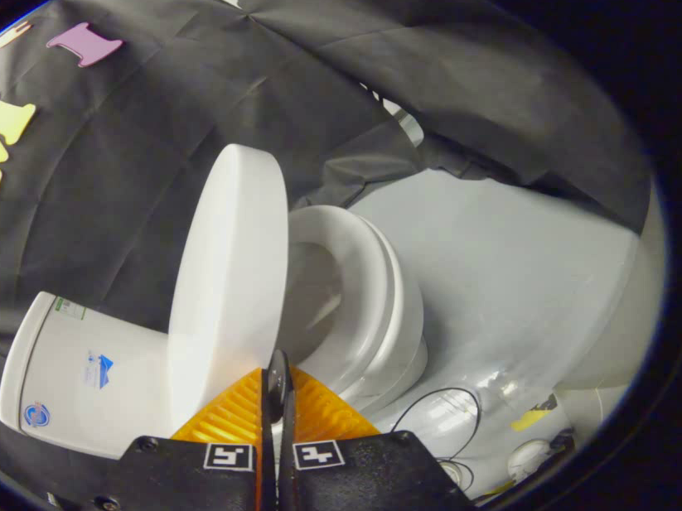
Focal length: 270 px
Prompt: Work out how far pixel column 239, row 80 is from the camera's viewpoint.
[A] 53.3in [B] 113.4in [C] 25.0in [D] 241.5in
Response: C

Prompt: What depth does the camera see the tank at pixel column 84, row 376 at?
[A] 18.8in [B] 9.2in
Response: B

Prompt: Say which is nearer to the lens: pixel column 495, row 219 or pixel column 311, row 395.
[A] pixel column 311, row 395 [B] pixel column 495, row 219
Response: A

Prompt: does the bowl at pixel column 403, row 352 exceed 13in in distance from the camera
[A] No [B] Yes
Response: A

Prompt: depth of pixel column 70, row 257
[A] 34.5in [B] 23.1in
Response: B

Prompt: depth of pixel column 185, row 235
[A] 34.2in [B] 69.1in
Response: A

Prompt: Pixel column 408, row 308 is how far from the camera?
[A] 2.2in [B] 22.5in [C] 4.8in [D] 10.4in
Response: D

Prompt: How much distance separates the camera from pixel column 270, row 97?
[A] 28.3in [B] 13.8in
Response: A

